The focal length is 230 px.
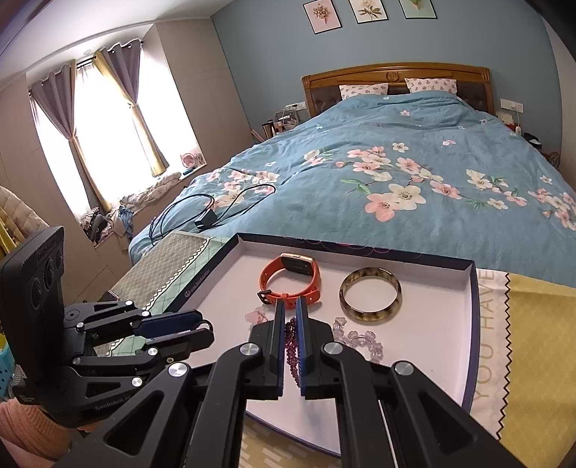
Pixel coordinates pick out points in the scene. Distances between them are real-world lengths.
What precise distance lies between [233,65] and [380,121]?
2232 millimetres

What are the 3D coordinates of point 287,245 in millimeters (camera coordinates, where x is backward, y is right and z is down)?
(-281, 0, 15)

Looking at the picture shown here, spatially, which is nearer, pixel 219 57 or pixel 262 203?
pixel 262 203

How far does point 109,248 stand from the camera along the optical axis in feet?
5.08

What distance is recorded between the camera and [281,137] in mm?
1363

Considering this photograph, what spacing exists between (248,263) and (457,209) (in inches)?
16.65

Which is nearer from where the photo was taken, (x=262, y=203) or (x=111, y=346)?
(x=111, y=346)

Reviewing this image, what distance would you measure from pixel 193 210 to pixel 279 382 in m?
0.81

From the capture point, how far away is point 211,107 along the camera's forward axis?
87.45 inches

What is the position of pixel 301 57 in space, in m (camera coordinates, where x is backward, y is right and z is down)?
(-1.823, 0.134, -1.811)

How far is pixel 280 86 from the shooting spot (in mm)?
2168

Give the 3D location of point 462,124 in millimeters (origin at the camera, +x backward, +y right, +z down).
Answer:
(-974, 1054, -689)

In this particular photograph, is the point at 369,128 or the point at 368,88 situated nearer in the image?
the point at 369,128

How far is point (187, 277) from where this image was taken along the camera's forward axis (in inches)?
12.60

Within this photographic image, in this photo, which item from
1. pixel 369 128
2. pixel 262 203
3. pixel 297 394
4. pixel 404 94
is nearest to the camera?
pixel 297 394

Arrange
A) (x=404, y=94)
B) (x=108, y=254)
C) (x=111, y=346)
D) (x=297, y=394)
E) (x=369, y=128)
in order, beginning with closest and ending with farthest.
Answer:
(x=297, y=394) → (x=111, y=346) → (x=369, y=128) → (x=404, y=94) → (x=108, y=254)

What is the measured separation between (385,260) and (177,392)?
0.705ft

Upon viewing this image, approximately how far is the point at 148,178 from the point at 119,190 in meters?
0.38

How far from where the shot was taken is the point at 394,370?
62mm

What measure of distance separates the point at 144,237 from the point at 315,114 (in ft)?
6.36

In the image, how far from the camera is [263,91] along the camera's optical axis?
2311mm

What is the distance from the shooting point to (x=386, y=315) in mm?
182

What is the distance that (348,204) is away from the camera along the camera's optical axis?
0.46 m
